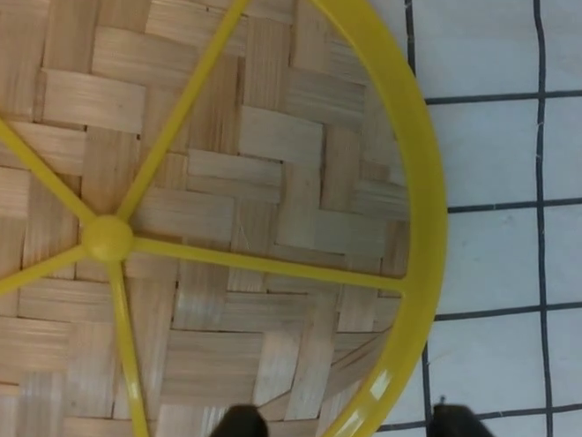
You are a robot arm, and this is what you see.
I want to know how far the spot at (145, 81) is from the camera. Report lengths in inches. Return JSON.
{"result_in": 9.4}
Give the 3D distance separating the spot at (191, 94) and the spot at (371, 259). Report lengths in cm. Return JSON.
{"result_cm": 7.7}
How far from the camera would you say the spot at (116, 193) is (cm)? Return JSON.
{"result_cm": 23.4}
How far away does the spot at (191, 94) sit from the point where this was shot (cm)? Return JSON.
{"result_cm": 24.1}
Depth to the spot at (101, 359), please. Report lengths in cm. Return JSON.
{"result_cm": 23.9}
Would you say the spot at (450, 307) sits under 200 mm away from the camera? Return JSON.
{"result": false}
